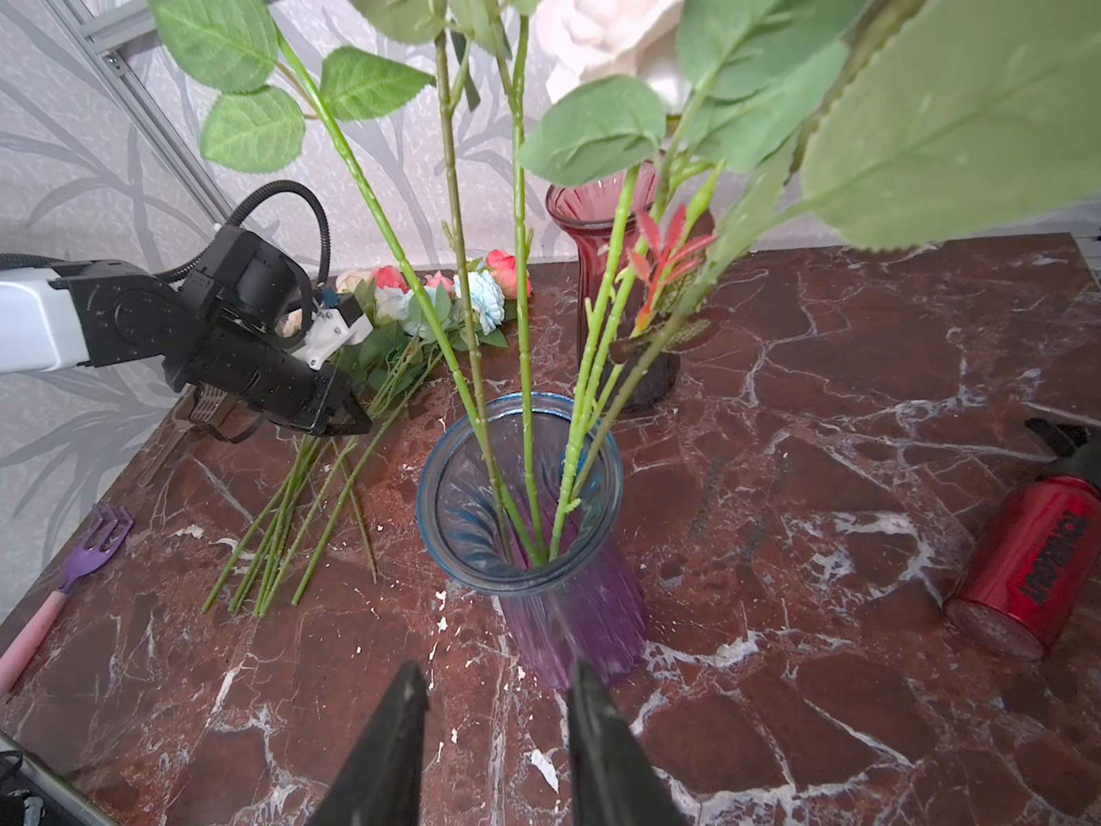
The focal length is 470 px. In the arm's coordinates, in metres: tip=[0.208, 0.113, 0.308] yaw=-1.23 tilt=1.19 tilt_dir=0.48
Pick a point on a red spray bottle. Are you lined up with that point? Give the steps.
Red spray bottle: pixel (1040, 546)
Going straight down, the gripper lands at: (623, 786)
Error right in the picture ≈ 0.280 m
Error up in the picture ≈ 0.104 m
Picture right, in the arm's axes = (cos(yaw), sin(yaw)) = (cos(-1.23), sin(-1.23)) = (0.334, -0.942)
Picture up, in the arm's axes = (-sin(yaw), cos(yaw)) = (0.942, 0.334)
Move = error right × picture right + error up × picture up = 0.280 × (0.334, -0.942) + 0.104 × (0.942, 0.334) = (0.191, -0.229) m
Goal = tip + move = (0.208, 0.113) + (0.191, -0.229) = (0.399, -0.116) m
Distance to move = √(0.191² + (-0.229)²) = 0.298 m
Lined up (within 0.02 m)? 0.298 ≥ 0.02, so no
